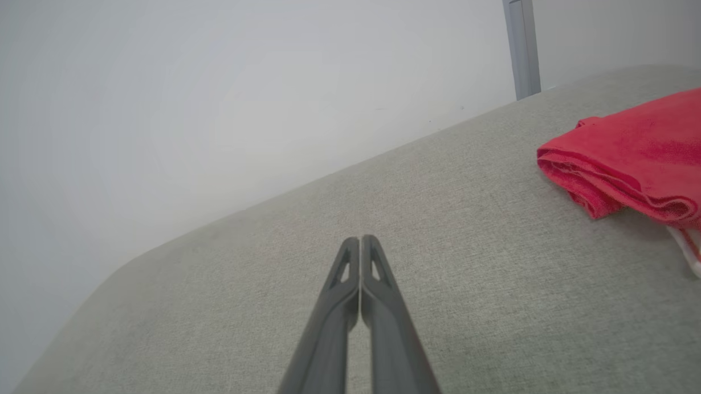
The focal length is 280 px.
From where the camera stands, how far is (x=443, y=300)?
200 mm

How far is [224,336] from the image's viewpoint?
0.891 ft

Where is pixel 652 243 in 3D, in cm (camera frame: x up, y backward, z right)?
(-2.9, -16.4, 18.9)

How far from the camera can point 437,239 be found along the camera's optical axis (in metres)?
0.243

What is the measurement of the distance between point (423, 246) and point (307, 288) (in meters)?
0.116

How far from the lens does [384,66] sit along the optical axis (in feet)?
1.822

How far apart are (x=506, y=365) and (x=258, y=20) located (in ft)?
1.949

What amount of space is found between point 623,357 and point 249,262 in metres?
0.341

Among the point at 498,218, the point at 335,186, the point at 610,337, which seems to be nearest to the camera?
the point at 610,337

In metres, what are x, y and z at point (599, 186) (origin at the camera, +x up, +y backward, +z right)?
(0.007, -0.182, 0.168)

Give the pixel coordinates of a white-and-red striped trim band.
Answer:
(696, 254)

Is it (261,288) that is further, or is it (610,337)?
(261,288)

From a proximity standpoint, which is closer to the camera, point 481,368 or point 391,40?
point 481,368

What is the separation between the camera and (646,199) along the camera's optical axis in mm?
155

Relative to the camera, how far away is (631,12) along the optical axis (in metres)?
0.500

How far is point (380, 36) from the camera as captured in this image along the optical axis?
52.7cm

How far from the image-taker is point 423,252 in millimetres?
239

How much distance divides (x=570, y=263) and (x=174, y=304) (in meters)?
0.420
